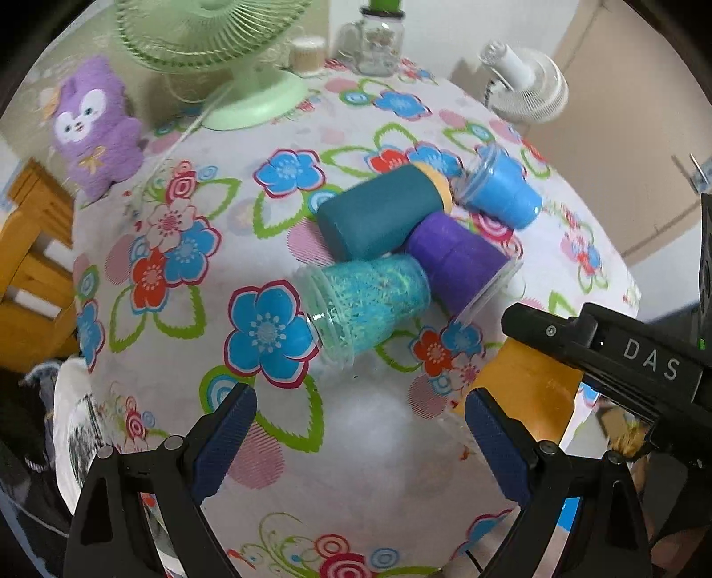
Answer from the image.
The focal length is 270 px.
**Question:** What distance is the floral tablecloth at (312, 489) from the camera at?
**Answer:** 18.5 cm

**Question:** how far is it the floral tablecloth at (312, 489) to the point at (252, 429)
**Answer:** 6.9 cm

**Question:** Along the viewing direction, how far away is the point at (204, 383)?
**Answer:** 20.2 cm

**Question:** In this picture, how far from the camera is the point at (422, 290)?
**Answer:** 18.8 cm

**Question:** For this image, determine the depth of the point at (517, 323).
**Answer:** 12.4 cm

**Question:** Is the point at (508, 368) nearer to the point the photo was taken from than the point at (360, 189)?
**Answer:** yes

